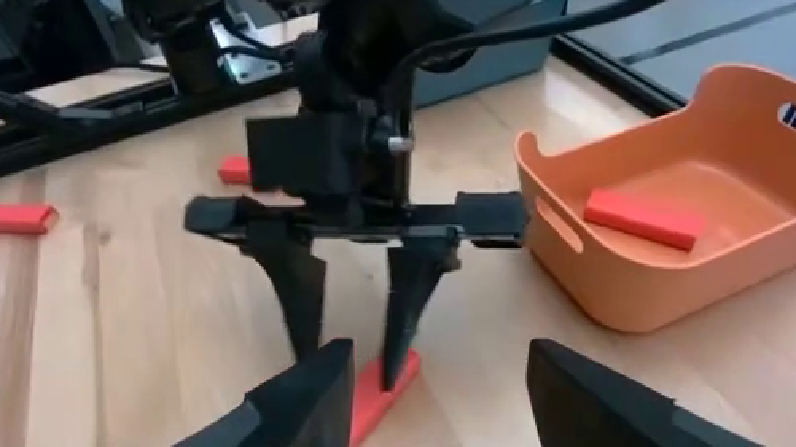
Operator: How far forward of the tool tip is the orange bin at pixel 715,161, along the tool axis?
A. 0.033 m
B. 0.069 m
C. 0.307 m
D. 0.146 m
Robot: C
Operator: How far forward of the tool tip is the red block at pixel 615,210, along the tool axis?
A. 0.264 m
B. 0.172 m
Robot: A
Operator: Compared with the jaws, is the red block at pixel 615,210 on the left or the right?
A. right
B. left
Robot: A
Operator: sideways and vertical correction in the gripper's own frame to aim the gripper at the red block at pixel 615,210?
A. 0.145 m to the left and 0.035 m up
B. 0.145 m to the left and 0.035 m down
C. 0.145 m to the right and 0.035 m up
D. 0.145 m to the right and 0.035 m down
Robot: D
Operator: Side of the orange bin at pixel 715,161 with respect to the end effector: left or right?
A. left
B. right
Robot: B
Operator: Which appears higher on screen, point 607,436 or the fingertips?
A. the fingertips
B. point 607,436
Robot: A
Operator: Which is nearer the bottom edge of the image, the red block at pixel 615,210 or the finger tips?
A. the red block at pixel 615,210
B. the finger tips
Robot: B
